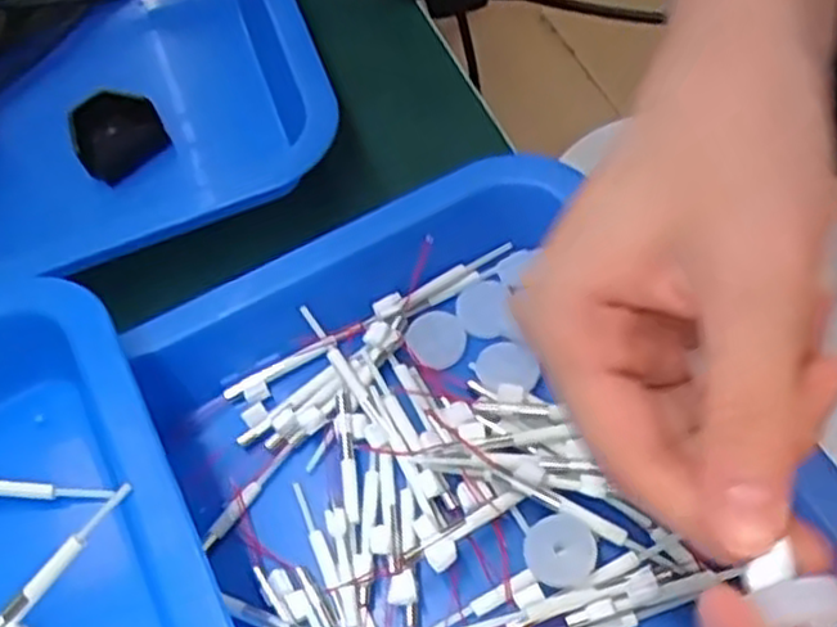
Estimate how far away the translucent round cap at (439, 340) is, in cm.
32.3
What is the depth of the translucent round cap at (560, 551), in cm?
27.2
